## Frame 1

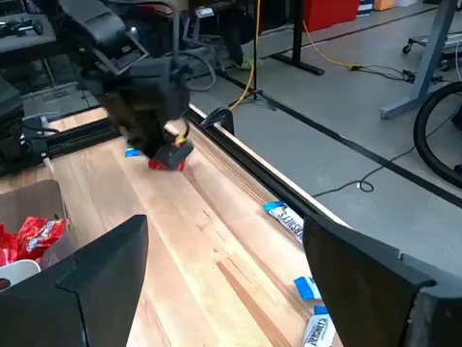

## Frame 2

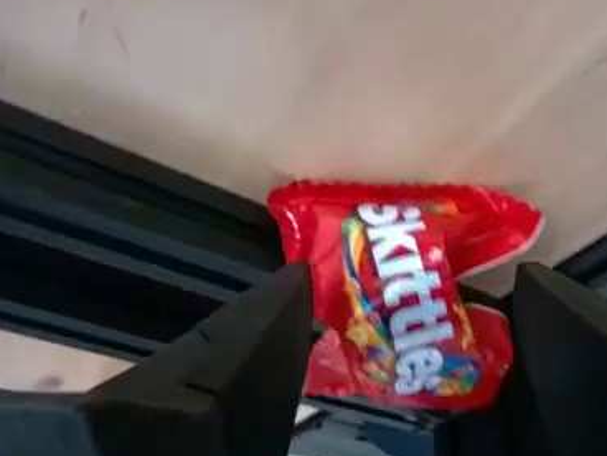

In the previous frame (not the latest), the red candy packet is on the left.
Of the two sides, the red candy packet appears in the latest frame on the right.
